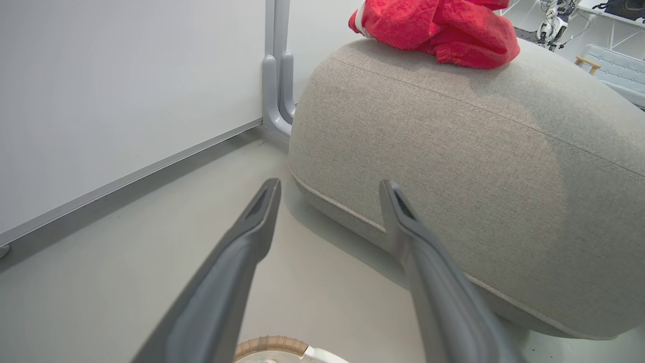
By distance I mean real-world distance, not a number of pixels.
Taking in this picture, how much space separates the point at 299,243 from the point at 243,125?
34.1 centimetres

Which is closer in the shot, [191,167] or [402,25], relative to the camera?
[402,25]

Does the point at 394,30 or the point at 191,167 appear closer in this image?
the point at 394,30

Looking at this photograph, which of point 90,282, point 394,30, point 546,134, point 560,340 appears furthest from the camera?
point 560,340

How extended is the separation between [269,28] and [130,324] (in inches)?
23.79

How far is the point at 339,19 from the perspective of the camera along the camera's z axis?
2.483 feet

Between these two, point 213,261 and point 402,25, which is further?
point 402,25

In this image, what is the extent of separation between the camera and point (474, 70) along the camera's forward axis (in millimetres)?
303

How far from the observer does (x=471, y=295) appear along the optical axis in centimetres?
6.2

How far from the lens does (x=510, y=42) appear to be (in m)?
0.28

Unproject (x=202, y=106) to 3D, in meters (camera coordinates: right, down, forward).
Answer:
(-0.250, -0.139, 0.500)

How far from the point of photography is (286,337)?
224 mm

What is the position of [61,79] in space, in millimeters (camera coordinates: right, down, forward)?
(-342, -122, 297)

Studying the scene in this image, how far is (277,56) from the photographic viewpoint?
2.023 ft

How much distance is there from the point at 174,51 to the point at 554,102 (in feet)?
1.80

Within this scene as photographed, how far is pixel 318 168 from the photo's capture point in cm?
39.8

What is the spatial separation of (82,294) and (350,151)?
0.44 m

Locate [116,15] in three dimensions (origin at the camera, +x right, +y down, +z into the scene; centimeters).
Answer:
(-28.3, -21.5, 31.5)

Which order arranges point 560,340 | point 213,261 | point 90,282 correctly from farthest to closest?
1. point 560,340
2. point 90,282
3. point 213,261

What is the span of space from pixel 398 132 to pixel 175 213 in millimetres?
437

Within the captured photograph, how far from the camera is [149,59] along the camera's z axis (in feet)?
1.24

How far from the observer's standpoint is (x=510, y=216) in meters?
0.28

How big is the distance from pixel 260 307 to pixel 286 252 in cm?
10.4
